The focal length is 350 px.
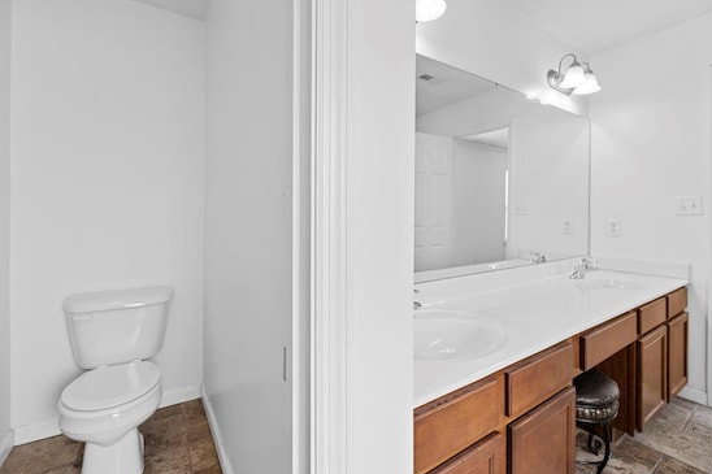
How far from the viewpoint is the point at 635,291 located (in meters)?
1.86

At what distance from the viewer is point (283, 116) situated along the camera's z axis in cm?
78

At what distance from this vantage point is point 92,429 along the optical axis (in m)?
1.36

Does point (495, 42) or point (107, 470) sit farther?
point (495, 42)

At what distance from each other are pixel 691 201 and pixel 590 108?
0.89m

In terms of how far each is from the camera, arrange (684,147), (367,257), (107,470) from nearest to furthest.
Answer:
(367,257) < (107,470) < (684,147)

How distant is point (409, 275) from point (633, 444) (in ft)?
6.47

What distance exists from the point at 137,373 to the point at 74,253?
0.74m

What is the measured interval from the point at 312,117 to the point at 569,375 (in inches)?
48.9

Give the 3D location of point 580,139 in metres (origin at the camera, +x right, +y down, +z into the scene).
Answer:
(1.61, -0.71, 2.49)

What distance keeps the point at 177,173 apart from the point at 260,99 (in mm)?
1358

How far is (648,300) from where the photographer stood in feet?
5.65

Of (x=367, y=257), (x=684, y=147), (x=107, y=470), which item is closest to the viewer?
(x=367, y=257)

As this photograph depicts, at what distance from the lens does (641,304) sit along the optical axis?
1670 millimetres

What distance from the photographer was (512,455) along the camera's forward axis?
3.32 feet

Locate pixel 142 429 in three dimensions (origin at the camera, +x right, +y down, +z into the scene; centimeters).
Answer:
(-116, 104, 192)

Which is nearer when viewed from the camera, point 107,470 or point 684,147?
point 107,470

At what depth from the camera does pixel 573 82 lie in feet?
7.00

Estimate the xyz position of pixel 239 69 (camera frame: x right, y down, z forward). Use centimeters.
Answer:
(-44, -64, 130)

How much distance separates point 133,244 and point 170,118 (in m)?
0.78

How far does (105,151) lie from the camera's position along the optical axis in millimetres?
1897

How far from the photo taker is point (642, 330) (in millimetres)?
1707
